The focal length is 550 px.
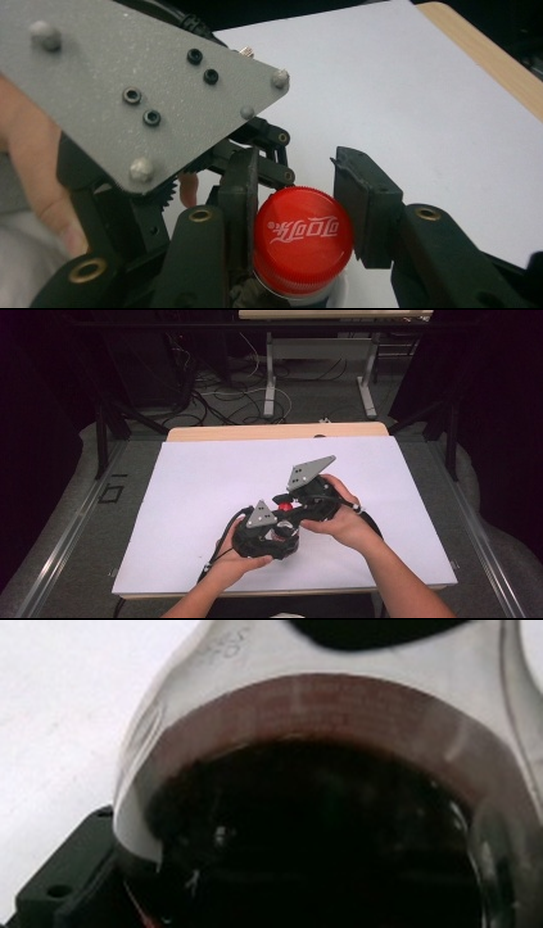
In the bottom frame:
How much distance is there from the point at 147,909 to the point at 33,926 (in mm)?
16

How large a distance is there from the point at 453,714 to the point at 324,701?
0.016 m

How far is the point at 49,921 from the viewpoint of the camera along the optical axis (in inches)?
2.94

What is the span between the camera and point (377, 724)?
0.065 meters

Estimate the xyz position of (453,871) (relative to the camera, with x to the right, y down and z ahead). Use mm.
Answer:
(23, 12, 67)

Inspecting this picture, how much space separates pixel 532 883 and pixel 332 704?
38 millimetres

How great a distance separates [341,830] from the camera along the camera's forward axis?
0.216 ft

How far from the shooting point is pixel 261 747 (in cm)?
6.8

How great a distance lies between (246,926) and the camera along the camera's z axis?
0.228 feet

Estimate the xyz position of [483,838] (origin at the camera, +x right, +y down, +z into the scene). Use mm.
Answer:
(27, 8, 68)

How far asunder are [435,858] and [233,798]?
2.6cm

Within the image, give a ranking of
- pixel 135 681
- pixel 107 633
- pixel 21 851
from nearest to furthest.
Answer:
pixel 21 851 < pixel 135 681 < pixel 107 633

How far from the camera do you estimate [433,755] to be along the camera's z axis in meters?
0.066

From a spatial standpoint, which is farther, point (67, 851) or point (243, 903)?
point (67, 851)

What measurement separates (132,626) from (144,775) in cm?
28.2

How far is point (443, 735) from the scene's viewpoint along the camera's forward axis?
0.066 m

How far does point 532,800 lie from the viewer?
73mm

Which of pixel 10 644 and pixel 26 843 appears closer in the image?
pixel 26 843

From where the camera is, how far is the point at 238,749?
0.227 ft

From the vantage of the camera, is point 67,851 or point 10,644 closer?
point 67,851

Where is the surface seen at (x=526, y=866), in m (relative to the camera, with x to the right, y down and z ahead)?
(0.035, 0.013, 0.073)

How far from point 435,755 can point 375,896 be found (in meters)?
0.019

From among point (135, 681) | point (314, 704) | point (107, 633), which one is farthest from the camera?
point (107, 633)
